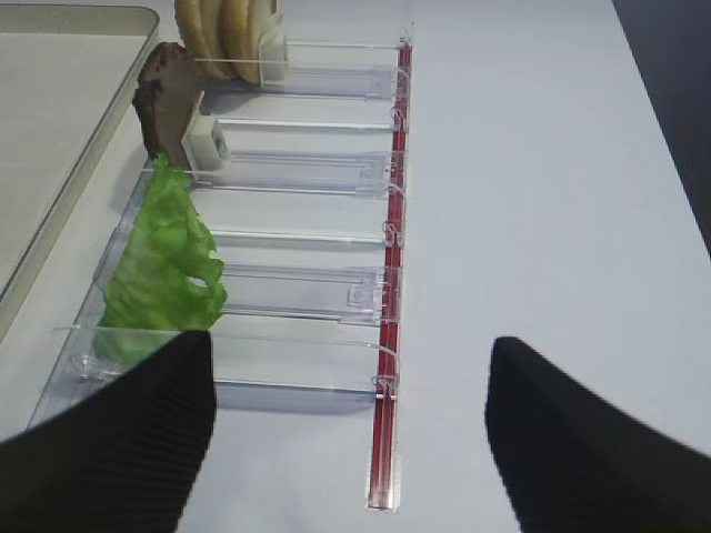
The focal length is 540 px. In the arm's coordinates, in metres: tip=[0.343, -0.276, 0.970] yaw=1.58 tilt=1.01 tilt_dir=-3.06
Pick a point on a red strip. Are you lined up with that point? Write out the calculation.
Red strip: at (384, 366)
Spot straight below the gripper: (394, 510)
Gap right in the picture: about -0.002 m
Gap up in the picture: about 0.071 m
Picture right, in the arm's axes = (cos(yaw), sin(yaw)) = (cos(1.58), sin(1.58)) = (-0.009, 1.000)
Picture up, in the arm's axes = (-sin(yaw), cos(yaw)) = (-1.000, -0.009)
Move = gap right * picture right + gap up * picture up = -0.002 * (-0.009, 1.000) + 0.071 * (-1.000, -0.009) = (-0.071, -0.003) m
Target = tip + move = (0.343, -0.276) + (-0.071, -0.003) = (0.272, -0.279) m
Distance to move = sqrt((-0.071)^2 + (-0.003)^2) = 0.071 m
Lined up (within 0.02 m)? 0.071 >= 0.02, so no
